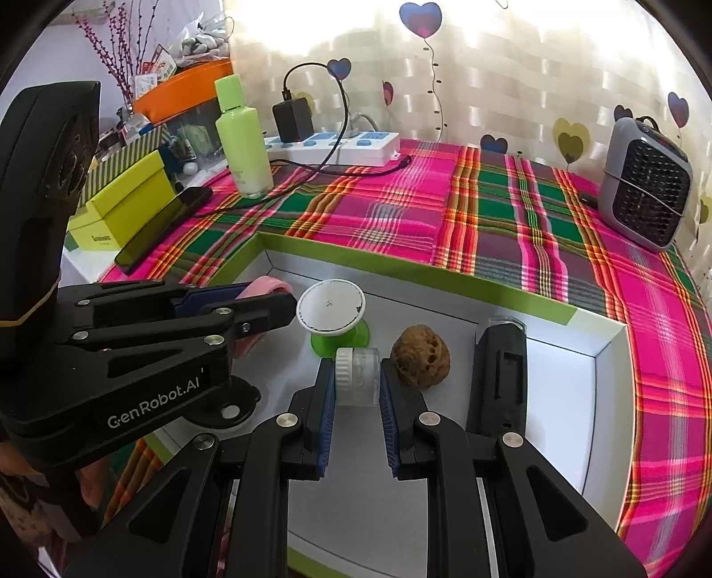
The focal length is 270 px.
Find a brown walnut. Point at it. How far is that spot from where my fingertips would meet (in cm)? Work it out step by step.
Where the fingertips would meet: at (356, 373), depth ≈ 12.9 cm
Brown walnut: at (420, 356), depth ≈ 11.5 cm
Ahead = object depth − fingertip depth = 11.5 − 12.9 = -1.4 cm
Right of the fingertips ≈ 2.8 cm
Down from the fingertips ≈ -1.1 cm
Distance = √(ahead² + right² + down²) = √((-1.4)² + 2.8² + (-1.1)²) = 3.3 cm
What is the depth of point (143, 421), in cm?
5.1
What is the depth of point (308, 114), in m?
0.339
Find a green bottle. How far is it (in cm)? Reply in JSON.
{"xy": [242, 138], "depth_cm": 24.2}
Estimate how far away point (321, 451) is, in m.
0.071
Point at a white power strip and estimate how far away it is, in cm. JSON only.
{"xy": [338, 145], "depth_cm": 31.2}
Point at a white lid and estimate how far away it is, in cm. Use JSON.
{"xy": [358, 376], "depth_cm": 10.8}
